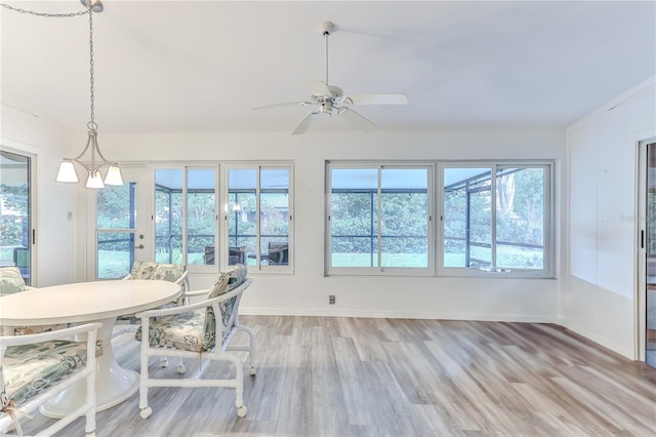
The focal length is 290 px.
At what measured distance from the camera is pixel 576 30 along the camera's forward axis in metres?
2.11

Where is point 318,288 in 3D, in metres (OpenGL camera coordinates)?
(-0.13, -0.93, -3.79)

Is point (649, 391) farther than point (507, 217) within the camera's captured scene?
No

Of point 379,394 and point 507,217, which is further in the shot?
point 507,217

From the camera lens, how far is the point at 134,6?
1.99 meters

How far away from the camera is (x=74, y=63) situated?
8.30 ft

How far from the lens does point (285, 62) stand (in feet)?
8.14

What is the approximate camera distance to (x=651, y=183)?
102 inches

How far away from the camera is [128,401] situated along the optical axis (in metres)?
1.96

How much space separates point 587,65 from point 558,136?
4.34 ft

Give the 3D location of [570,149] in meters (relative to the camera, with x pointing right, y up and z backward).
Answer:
(2.93, 0.84, -3.46)

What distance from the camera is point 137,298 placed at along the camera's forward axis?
191cm

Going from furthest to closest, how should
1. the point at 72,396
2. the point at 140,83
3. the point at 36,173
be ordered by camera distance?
the point at 36,173 > the point at 140,83 > the point at 72,396

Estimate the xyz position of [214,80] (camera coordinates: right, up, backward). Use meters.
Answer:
(-1.09, 1.33, -2.76)

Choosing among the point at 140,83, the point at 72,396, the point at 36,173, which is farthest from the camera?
the point at 36,173

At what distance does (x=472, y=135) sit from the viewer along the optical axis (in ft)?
12.0

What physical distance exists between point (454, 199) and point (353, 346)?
2.28 metres

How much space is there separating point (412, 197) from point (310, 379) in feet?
8.37

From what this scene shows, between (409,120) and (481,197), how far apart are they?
1402 mm

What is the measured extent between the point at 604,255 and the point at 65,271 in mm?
6266

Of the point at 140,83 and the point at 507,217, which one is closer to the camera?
the point at 140,83

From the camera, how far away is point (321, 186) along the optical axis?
378 centimetres

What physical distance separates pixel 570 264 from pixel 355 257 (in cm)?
259
